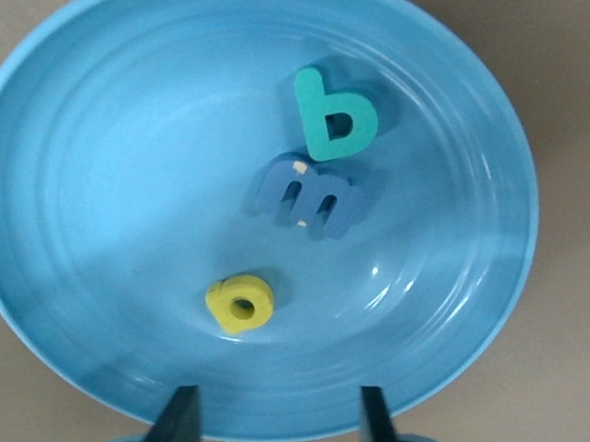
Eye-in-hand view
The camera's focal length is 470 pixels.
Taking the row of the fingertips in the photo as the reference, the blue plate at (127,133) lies above it.
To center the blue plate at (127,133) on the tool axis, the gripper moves 51 mm left and 97 mm up.
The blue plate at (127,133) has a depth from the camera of 158 mm.
